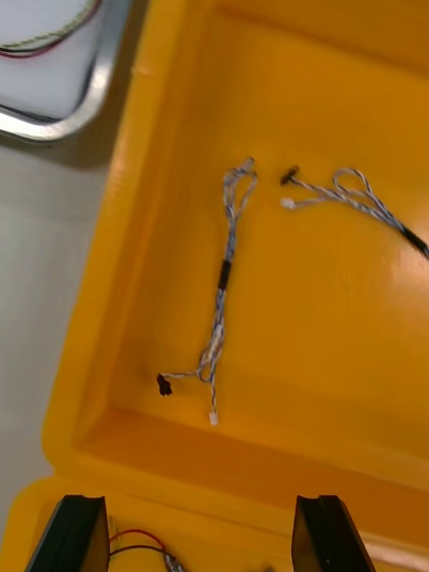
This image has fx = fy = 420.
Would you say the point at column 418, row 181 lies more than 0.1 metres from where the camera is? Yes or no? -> Yes
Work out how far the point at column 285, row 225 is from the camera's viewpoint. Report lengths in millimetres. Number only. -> 277
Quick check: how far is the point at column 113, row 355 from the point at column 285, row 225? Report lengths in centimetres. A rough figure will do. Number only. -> 14
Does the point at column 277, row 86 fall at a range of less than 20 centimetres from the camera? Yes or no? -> No
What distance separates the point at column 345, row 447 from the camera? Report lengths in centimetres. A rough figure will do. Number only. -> 29
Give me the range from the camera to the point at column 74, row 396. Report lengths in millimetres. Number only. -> 219
